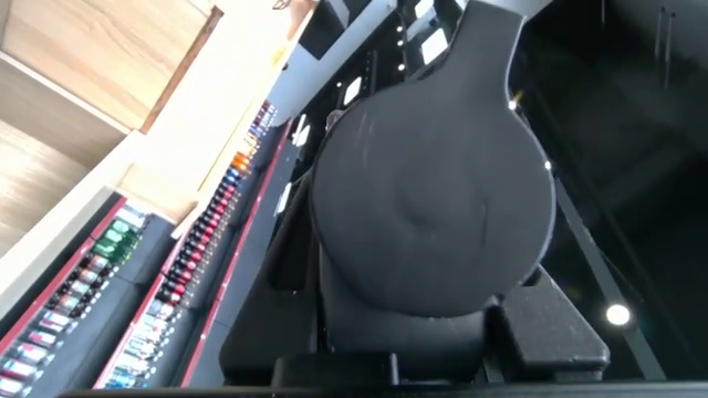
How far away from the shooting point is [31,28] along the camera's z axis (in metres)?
0.599

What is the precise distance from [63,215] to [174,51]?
31.4 cm

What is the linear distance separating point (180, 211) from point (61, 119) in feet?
0.942

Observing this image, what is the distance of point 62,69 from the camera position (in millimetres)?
641

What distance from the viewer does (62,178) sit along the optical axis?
2.322 ft

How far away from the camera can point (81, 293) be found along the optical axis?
1627 millimetres

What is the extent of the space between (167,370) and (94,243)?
74.1 centimetres

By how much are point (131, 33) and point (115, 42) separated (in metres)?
0.036

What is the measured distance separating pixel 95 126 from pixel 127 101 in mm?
88

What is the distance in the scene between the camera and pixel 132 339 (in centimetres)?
176.5

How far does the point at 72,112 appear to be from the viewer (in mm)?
675

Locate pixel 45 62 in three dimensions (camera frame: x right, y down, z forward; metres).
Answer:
(-0.541, -0.232, 0.634)

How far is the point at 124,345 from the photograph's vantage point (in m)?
1.729

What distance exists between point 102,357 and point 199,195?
1354mm

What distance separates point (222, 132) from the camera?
3.425 ft

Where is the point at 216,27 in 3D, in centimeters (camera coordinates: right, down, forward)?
(-22.4, -27.6, 59.4)

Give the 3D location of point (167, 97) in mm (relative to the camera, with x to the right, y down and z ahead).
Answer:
(-345, -180, 673)

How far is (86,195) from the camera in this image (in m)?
0.572
